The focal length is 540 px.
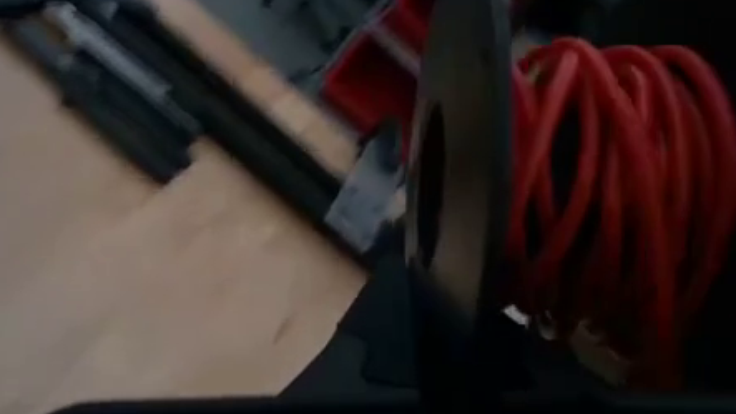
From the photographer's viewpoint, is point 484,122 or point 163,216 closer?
point 484,122

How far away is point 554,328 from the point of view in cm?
9.2

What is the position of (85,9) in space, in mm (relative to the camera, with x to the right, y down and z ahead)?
(-231, -162, 432)

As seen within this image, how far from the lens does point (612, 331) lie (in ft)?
0.302

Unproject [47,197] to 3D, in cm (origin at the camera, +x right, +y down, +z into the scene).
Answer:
(-19.4, -0.6, 32.3)

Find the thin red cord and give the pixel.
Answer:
[615,202]

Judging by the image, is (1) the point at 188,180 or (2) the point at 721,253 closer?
(2) the point at 721,253

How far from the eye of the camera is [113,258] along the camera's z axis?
0.328 meters

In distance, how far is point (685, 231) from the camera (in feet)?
0.282

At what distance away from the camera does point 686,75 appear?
88 mm

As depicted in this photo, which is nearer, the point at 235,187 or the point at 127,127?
the point at 127,127

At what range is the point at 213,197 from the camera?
1.379 feet

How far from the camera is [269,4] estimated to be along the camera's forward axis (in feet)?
8.860

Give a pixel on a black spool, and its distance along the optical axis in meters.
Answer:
(457, 168), 0.084 meters

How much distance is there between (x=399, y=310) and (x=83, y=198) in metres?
0.321

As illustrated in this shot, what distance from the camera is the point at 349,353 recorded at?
0.067 meters

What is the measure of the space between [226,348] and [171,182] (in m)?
0.135

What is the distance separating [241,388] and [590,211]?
291mm

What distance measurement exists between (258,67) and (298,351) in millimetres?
347
